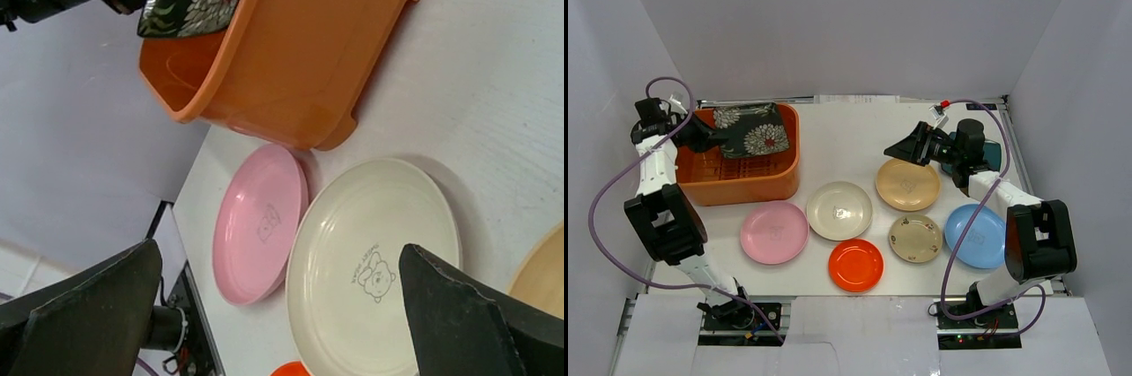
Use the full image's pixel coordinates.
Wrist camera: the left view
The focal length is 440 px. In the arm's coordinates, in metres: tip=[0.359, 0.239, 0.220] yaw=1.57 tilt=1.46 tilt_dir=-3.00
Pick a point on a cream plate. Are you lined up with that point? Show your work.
Cream plate: pixel (371, 276)
Spot straight below the gripper: (553, 333)
Error right in the image ≈ -0.137 m
Error up in the image ≈ 0.072 m
Image right, in the arm's axes = (cos(yaw), sin(yaw)) = (cos(1.57), sin(1.57)) = (0.001, 1.000)
Image up, in the arm's axes = (-sin(yaw), cos(yaw)) = (-1.000, 0.001)
Move = error right × image right + error up × image up = -0.137 × (0.001, 1.000) + 0.072 × (-1.000, 0.001) = (-0.072, -0.137) m
New position = tip + move = (0.359, 0.239) + (-0.072, -0.137) = (0.287, 0.102) m
Length of the move = √((-0.072)² + (-0.137)²) = 0.155 m
Lined up (within 0.02 m)? 0.155 ≥ 0.02, so no
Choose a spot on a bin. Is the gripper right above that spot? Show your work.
Bin: pixel (309, 37)
Spot straight below the gripper: (553, 333)
Error right in the image ≈ -0.093 m
Error up in the image ≈ 0.254 m
Image right, in the arm's axes = (cos(yaw), sin(yaw)) = (cos(1.57), sin(1.57)) = (0.001, 1.000)
Image up, in the arm's axes = (-sin(yaw), cos(yaw)) = (-1.000, 0.001)
Move = error right × image right + error up × image up = -0.093 × (0.001, 1.000) + 0.254 × (-1.000, 0.001) = (-0.254, -0.093) m
New position = tip + move = (0.359, 0.239) + (-0.254, -0.093) = (0.105, 0.146) m
Length of the move = √((-0.254)² + (-0.093)²) = 0.270 m
Lined up (within 0.02 m)? 0.270 ≥ 0.02, so no
